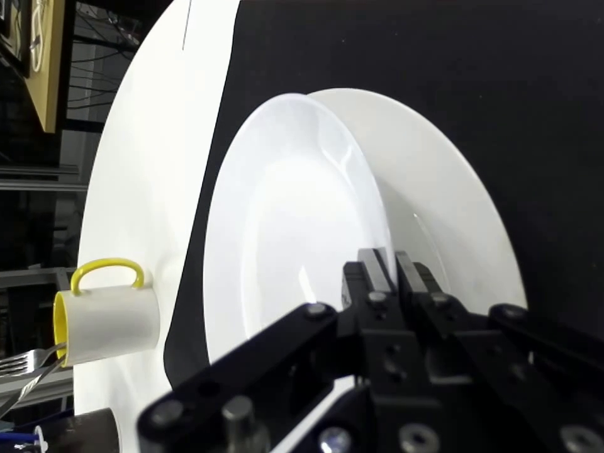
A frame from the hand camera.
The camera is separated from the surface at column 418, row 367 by 8.9 centimetres.
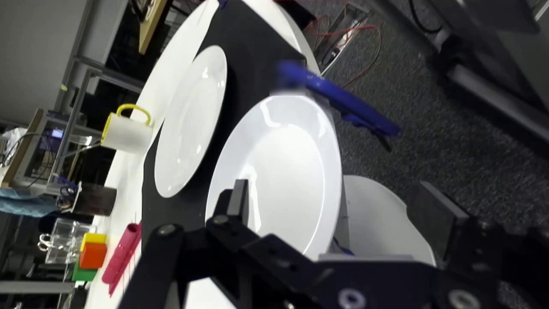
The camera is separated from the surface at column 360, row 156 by 112.7 centimetres.
